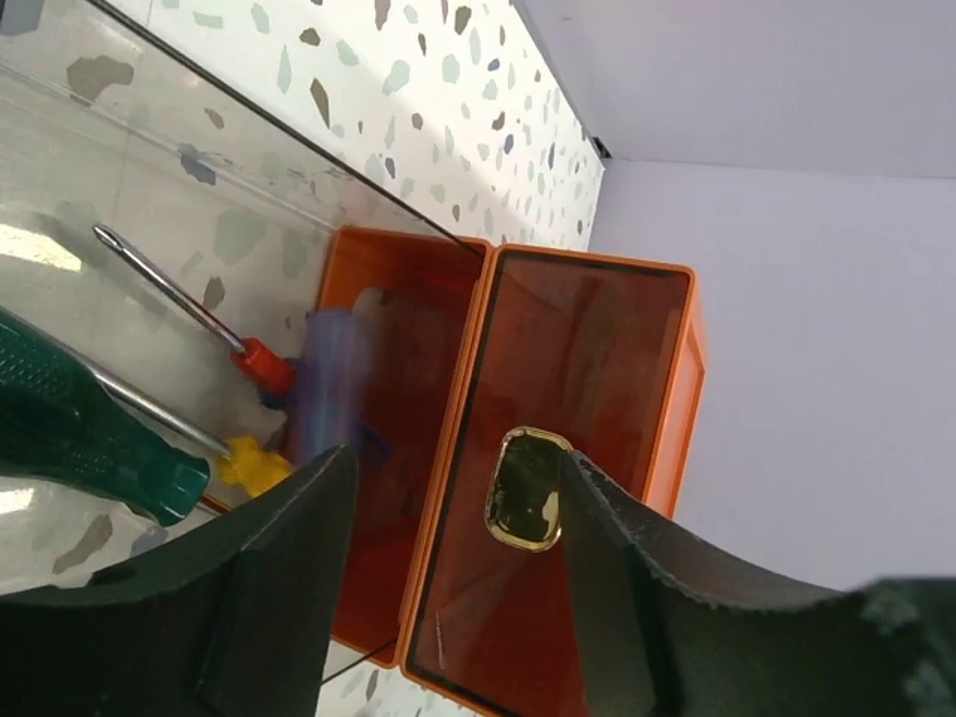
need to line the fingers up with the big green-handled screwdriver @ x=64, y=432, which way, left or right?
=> left
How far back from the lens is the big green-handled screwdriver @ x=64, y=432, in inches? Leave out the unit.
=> 5.2
